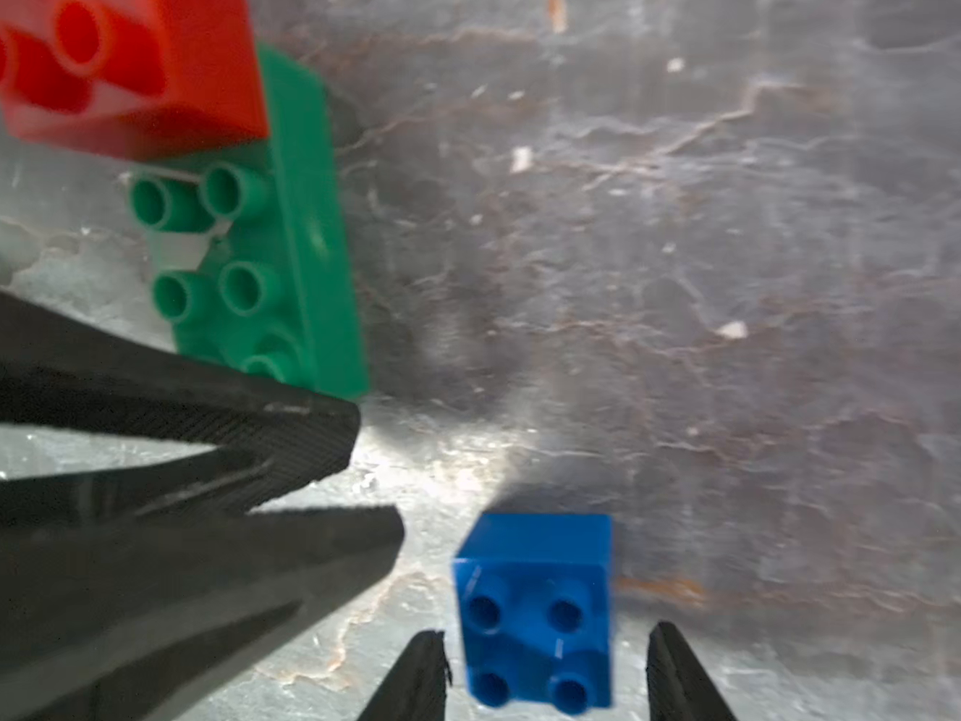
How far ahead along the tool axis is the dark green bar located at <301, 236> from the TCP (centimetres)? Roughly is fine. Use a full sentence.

The along-axis distance from the fingertips to the dark green bar located at <301, 236> works out to 3 cm.

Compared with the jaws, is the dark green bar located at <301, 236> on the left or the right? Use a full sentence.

For alignment with the dark green bar located at <301, 236>, the direction of travel is left.

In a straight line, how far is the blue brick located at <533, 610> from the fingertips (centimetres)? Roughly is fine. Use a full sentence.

The gap between the jaw tips and the blue brick located at <533, 610> is about 1 cm.

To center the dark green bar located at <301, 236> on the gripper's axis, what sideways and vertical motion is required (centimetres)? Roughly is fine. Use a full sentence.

To center the dark green bar located at <301, 236> on the tool axis, the gripper moves 5 cm to the left and 7 cm up.

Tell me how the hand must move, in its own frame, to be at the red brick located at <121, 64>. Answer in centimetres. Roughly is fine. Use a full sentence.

Using the gripper's own axes, the move from the fingertips to the red brick located at <121, 64> is 6 cm to the left, 10 cm up and 2 cm forward.

